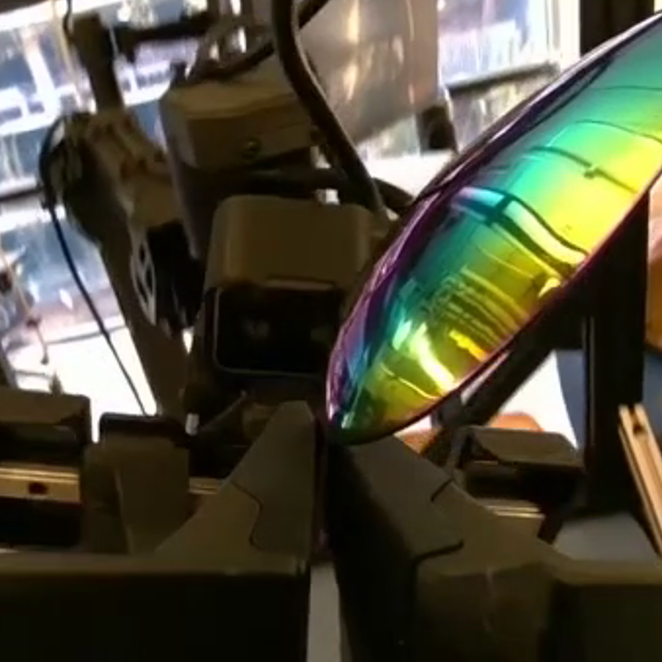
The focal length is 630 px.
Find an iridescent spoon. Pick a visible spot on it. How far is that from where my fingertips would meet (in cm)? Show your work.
Where the fingertips would meet: pixel (312, 427), depth: about 11.0 cm
Iridescent spoon: pixel (518, 213), depth: about 7.8 cm
Forward = object depth - fingertip depth = 7.8 - 11.0 = -3.2 cm
Right of the fingertips: about 2.3 cm
Down from the fingertips: about -3.2 cm
Distance = sqrt(forward^2 + right^2 + down^2) = sqrt((-3.2)^2 + 2.3^2 + (-3.2)^2) = 5.1 cm
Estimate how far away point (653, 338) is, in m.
1.233
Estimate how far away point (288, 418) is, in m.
0.097
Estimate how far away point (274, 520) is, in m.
0.065
